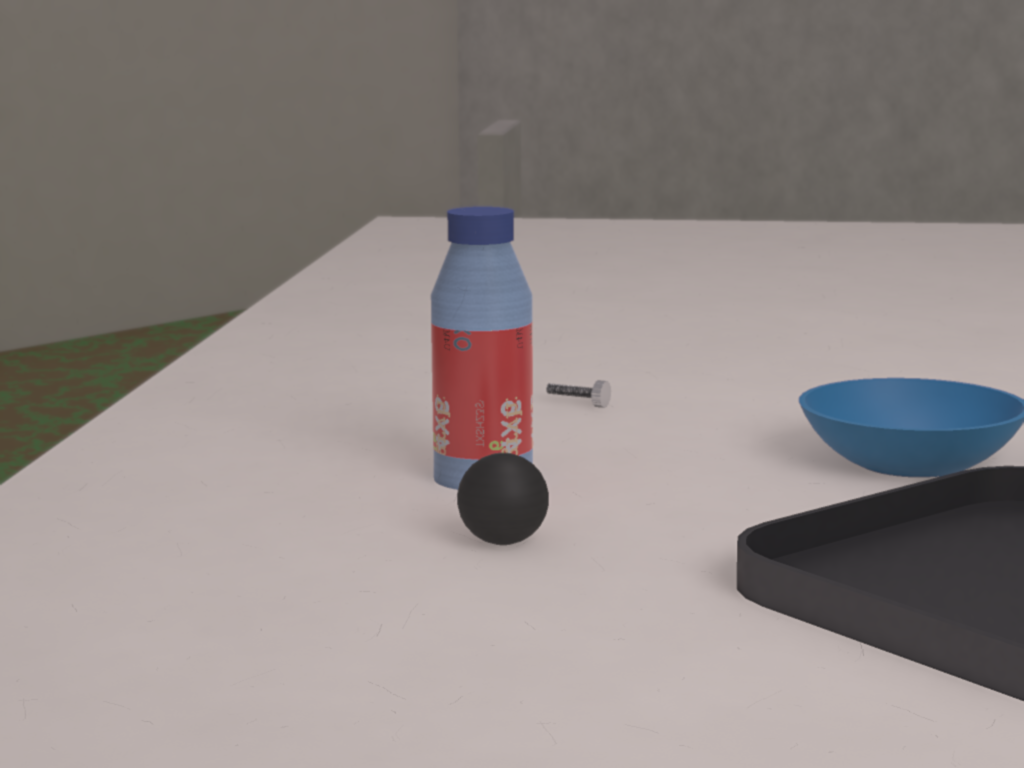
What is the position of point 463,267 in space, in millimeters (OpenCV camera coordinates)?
(-21, -52, 879)

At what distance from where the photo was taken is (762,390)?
108.6cm

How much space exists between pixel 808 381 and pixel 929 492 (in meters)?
0.272

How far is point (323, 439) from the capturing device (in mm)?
988

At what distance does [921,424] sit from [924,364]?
0.187 metres

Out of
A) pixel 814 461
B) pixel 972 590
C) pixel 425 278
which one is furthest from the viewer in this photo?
pixel 425 278

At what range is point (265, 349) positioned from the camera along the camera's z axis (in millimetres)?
1202

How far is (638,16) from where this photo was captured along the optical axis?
4595 millimetres

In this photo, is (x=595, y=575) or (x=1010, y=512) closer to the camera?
(x=595, y=575)

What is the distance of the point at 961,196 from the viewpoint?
160.23 inches

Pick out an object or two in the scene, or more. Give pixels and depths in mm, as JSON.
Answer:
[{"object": "bottle", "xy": [480, 346], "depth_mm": 879}, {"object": "bolt", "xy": [595, 394], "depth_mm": 1043}]

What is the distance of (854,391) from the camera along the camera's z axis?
0.972 meters

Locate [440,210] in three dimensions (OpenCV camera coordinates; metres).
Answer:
(-0.183, -0.443, 5.072)

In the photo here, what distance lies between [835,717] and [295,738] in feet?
0.565

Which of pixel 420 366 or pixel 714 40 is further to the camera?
pixel 714 40

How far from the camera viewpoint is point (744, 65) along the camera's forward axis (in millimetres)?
4404

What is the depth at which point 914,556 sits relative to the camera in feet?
2.584

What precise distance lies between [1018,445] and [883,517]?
0.566 feet
